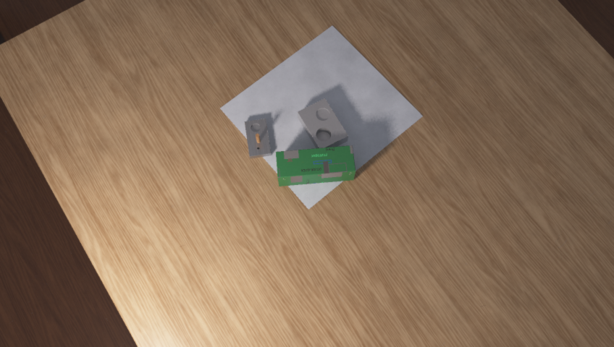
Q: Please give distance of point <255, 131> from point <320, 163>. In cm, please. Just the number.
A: 15.3
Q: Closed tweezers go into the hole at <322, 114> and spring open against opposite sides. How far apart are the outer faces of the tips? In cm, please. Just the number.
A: 2.6
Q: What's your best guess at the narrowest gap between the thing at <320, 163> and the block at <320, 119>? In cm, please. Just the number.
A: 0.6
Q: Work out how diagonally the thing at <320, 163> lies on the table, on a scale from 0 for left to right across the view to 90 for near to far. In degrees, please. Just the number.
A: 5
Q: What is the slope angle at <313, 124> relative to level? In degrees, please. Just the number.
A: 0
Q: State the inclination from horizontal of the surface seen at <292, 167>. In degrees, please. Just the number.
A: 0
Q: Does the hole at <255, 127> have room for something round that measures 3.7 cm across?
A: no
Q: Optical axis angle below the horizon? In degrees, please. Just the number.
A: 71
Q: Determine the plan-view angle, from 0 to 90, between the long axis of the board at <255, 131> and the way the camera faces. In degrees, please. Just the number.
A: 9
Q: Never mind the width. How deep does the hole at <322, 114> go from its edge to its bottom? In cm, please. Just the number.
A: 0.3
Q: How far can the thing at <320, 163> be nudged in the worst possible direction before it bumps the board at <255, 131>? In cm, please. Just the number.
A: 1.6
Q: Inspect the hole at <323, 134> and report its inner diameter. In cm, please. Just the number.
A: 2.8
